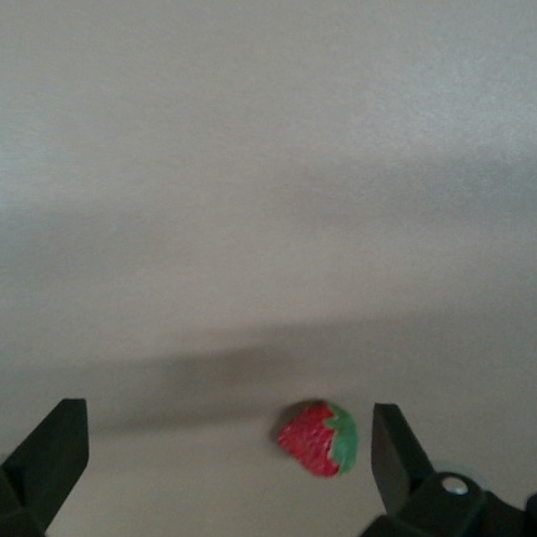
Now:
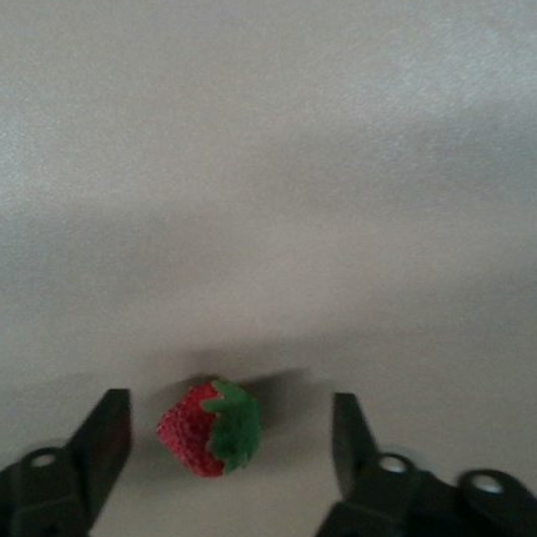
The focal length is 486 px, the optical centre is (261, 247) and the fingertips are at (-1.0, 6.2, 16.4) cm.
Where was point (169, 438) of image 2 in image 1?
[292, 446]
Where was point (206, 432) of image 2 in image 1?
[328, 443]
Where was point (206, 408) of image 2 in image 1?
[328, 426]
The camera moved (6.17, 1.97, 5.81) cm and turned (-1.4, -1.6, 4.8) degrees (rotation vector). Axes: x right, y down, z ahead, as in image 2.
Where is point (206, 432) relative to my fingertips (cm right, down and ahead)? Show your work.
Same point in image 1: (328, 443)
Lens distortion: small
Without the rotation = (328, 443) rotated by (1.4, 1.6, -4.8) degrees = (357, 423)
Disparity in x = 357 - 206 = 151 px
Pixels from centre = 357 - 261 = 96 px
Depth = (focal length * move right - pixels from centre * move ahead) / disparity = (486 * 6.17 - 96 * 5.81) / 151 = (2998.62 - 557.76) / 151 = 2440.86 / 151 = 16.2 cm
Right of the camera = (x - centre x) * depth / focal length = (206 - 261) * 16.2 / 486 = -1.8 cm
Down from the camera = (y - centre y) * depth / focal length = (432 - 247) * 16.2 / 486 = 6.2 cm
From the fingertips = (right, down, depth) - fingertips = (-1.8, 6.2, 16.2) - (-1.0, 6.2, 16.4) = (-0.8, 0.0, -0.2) cm
Between the fingers? yes
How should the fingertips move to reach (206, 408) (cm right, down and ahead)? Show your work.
Same point in image 1: (328, 426)
Lens distortion: small
Without the rotation = (328, 426) rotated by (1.4, 1.6, -4.8) degrees = (355, 407)
Disparity in x = 355 - 206 = 149 px
Pixels from centre = 355 - 261 = 94 px
Depth = (focal length * move right - pixels from centre * move ahead) / disparity = (486 * 6.17 - 94 * 5.81) / 149 = (2998.62 - 546.14) / 149 = 2452.48 / 149 = 16.5 cm
Right of the camera = (x - centre x) * depth / focal length = (206 - 261) * 16.5 / 486 = -1.9 cm
Down from the camera = (y - centre y) * depth / focal length = (408 - 247) * 16.5 / 486 = 5.5 cm
From the fingertips = (right, down, depth) - fingertips = (-1.9, 5.5, 16.5) - (-1.0, 6.2, 16.4) = (-0.9, -0.7, 0.1) cm
Between the fingers? yes
